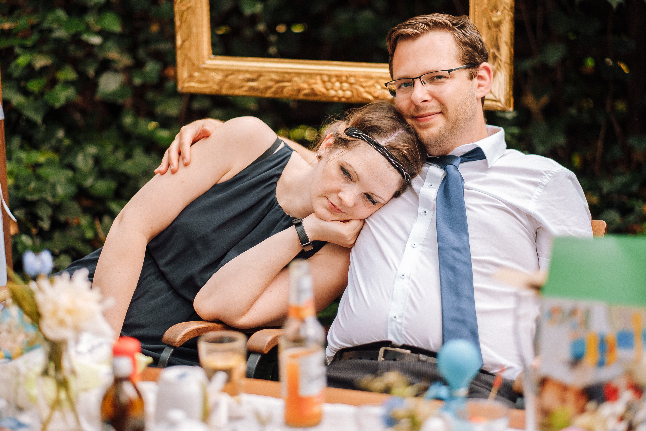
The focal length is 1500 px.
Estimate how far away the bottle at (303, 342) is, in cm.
211.0
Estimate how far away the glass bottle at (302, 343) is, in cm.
211.0
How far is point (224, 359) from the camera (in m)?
2.21
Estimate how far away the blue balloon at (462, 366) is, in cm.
210.0
